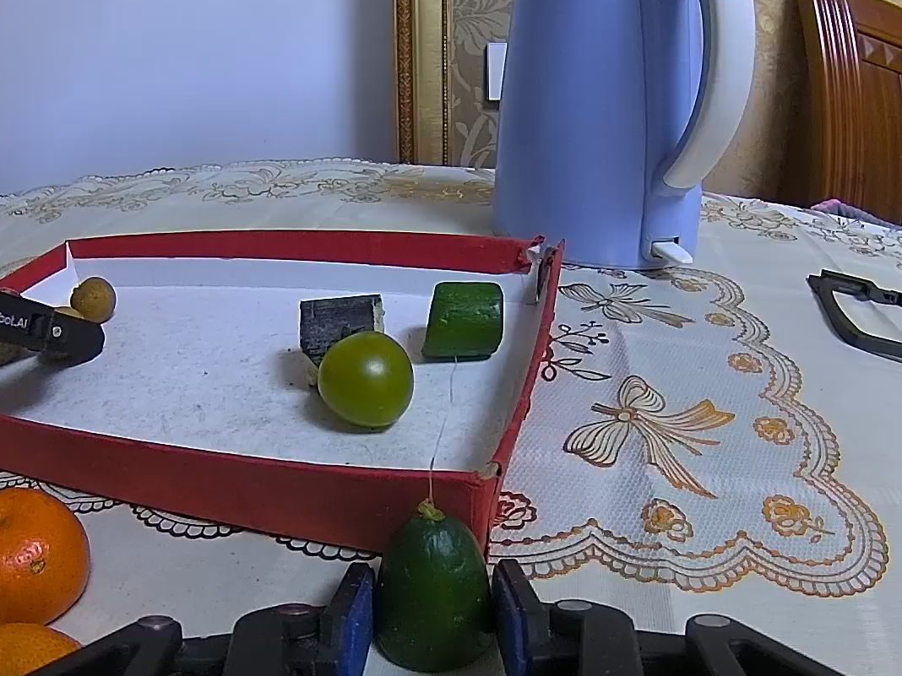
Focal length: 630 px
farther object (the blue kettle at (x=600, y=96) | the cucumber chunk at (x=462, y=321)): The blue kettle.
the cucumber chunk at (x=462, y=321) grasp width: 32 mm.
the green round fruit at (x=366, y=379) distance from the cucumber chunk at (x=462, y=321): 60 mm.
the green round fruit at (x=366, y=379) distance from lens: 222 mm.
